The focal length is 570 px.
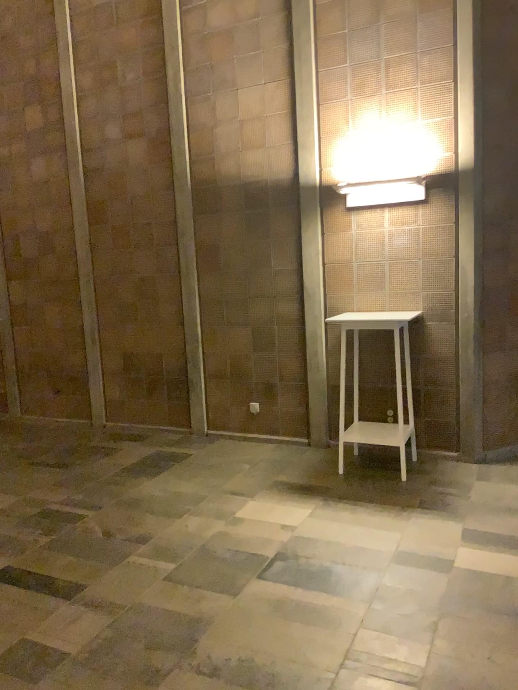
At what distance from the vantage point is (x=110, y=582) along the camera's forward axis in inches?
115

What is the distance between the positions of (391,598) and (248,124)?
3.84 meters

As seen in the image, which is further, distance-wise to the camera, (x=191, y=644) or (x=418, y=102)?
(x=418, y=102)

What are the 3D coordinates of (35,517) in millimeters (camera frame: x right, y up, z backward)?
(-1453, -1176, -3734)

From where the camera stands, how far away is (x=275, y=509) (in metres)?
3.71

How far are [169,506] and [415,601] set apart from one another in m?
1.77

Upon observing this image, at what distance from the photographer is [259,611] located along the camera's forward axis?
262 centimetres

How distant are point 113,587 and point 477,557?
188cm

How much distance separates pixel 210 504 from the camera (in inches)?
152

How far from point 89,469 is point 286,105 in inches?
133

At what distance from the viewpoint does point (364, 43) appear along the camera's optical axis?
4.39 metres

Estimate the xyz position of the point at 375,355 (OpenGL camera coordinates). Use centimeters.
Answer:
(94, -15, -457)

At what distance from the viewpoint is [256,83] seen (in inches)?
189

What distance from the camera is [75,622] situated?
8.52 feet

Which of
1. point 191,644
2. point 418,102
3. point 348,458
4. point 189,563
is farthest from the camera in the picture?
point 348,458

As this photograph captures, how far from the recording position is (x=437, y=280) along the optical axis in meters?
4.40

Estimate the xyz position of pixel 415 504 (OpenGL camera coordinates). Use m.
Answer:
(1.02, -1.08, -3.70)

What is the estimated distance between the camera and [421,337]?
14.8 ft

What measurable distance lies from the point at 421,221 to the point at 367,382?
1334 millimetres

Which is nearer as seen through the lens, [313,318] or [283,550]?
[283,550]

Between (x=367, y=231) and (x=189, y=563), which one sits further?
(x=367, y=231)

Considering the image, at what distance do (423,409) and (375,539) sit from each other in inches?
62.3

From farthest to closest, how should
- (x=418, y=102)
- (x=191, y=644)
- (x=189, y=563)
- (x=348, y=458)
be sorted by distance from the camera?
(x=348, y=458) → (x=418, y=102) → (x=189, y=563) → (x=191, y=644)
